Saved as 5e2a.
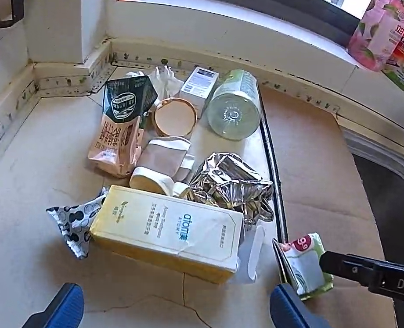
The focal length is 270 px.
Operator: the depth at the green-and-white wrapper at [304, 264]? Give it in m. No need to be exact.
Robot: It's about 0.23 m away.
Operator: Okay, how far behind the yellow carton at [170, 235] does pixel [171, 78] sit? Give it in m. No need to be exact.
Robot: That's about 0.15 m.
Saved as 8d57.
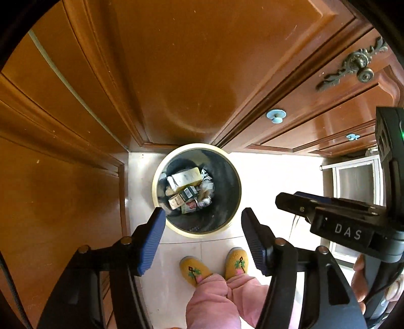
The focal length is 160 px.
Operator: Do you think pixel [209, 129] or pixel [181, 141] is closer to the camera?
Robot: That would be pixel [209, 129].
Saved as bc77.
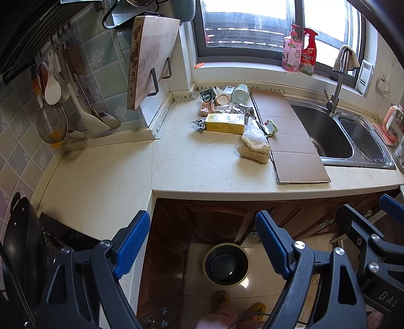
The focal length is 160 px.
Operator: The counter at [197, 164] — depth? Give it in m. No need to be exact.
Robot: The camera is 0.39 m from the counter at [197, 164].
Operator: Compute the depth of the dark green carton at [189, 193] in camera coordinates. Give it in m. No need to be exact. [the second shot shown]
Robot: About 0.51 m.
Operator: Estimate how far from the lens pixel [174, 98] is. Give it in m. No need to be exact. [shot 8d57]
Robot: Around 0.25 m.
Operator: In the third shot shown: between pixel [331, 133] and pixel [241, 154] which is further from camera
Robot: Pixel [331, 133], I'd say.
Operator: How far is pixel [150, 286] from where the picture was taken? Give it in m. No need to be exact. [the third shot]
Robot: Roughly 0.34 m from the viewpoint.
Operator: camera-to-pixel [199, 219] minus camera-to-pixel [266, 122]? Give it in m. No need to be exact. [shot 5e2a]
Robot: Looks like -0.17 m.
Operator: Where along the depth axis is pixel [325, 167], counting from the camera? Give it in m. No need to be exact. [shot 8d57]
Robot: The depth is 0.74 m.
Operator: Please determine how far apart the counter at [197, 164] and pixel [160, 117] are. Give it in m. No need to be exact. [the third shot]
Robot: Roughly 0.25 m in a straight line.
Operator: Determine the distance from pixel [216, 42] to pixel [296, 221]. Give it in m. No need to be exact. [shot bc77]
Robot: 0.94 m
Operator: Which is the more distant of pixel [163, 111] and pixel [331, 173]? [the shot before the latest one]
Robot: Probably pixel [331, 173].
